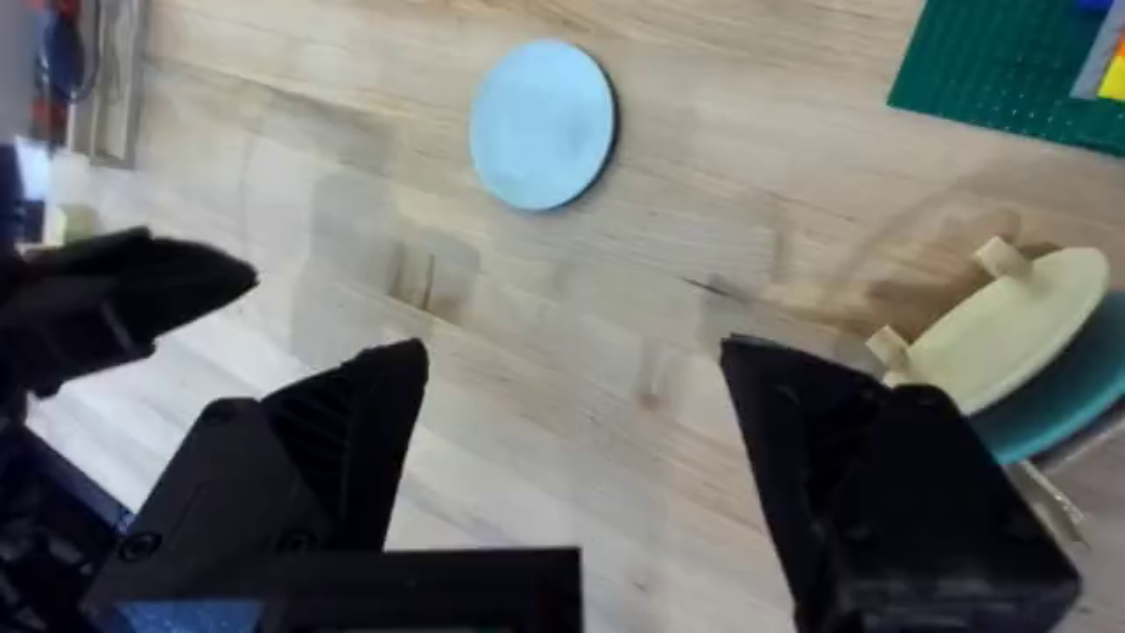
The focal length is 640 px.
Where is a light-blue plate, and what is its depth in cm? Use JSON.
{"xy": [545, 116], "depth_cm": 44.4}
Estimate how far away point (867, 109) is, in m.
0.355
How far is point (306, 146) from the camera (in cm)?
56.3
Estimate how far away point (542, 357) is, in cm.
46.4
